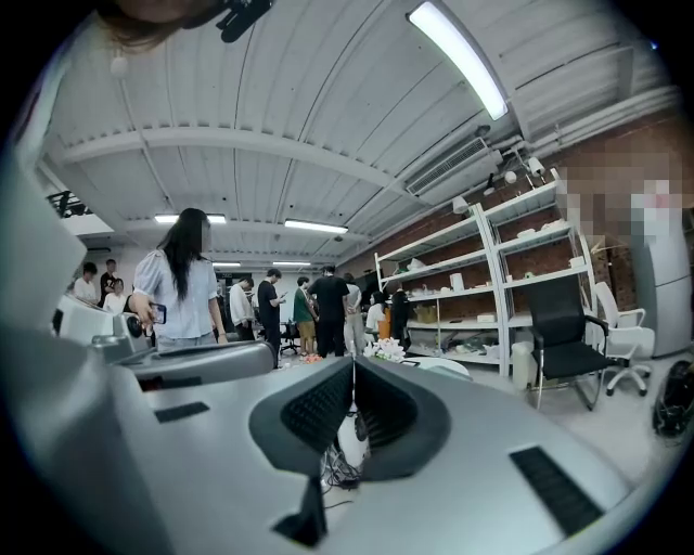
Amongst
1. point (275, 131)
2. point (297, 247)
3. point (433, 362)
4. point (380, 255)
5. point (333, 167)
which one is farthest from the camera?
point (297, 247)

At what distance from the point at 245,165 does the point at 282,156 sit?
0.56 m

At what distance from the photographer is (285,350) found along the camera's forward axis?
13.522ft

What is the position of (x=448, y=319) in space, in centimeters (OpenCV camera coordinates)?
(174.3, 76.3, 260.6)

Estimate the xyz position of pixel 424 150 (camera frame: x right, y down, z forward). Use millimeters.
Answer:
(1062, -1813, 1878)

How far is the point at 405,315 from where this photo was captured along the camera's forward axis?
228.0 centimetres

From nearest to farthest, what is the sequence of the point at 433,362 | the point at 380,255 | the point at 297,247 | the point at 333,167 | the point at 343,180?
1. the point at 433,362
2. the point at 333,167
3. the point at 343,180
4. the point at 380,255
5. the point at 297,247

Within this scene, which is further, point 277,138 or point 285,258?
point 285,258

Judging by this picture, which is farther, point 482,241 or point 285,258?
point 285,258

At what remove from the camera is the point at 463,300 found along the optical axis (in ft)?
8.04

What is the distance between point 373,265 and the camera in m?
4.71

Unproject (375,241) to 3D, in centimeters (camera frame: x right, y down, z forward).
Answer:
(70.6, -98.3, 445.6)

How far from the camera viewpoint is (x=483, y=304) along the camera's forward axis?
215.6cm

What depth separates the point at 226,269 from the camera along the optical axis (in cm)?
575.4

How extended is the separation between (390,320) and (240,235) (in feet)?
13.78

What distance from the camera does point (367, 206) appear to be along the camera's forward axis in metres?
2.93

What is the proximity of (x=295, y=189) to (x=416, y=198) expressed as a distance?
7.209 ft

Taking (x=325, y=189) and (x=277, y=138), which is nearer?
(x=277, y=138)

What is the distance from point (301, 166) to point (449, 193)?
8.019 feet

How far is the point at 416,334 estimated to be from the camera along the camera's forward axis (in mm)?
3184

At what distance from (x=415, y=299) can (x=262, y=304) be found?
9.170 ft

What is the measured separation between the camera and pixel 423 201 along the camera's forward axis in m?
2.81

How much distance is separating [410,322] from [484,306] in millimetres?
1285
